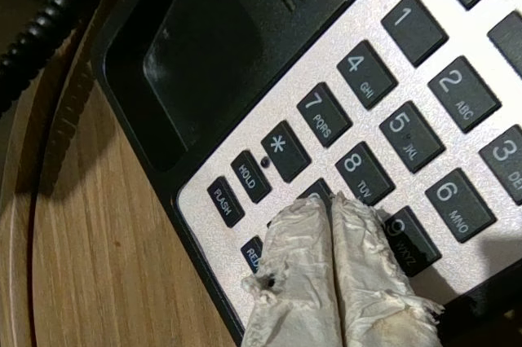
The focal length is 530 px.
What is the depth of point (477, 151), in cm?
11.8
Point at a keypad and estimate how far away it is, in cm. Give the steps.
Location: (357, 165)
Edges: (348, 152), (380, 199)
Size in pixels = √((380 - 348)² + (199 - 152)²) = 57 px
Physical size ≈ 1.5 cm
Distance from the camera = focal length × physical size / size in pixels = 530 × 1.5 / 57 = 13.9 cm
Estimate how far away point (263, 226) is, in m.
0.15
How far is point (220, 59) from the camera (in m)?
0.17
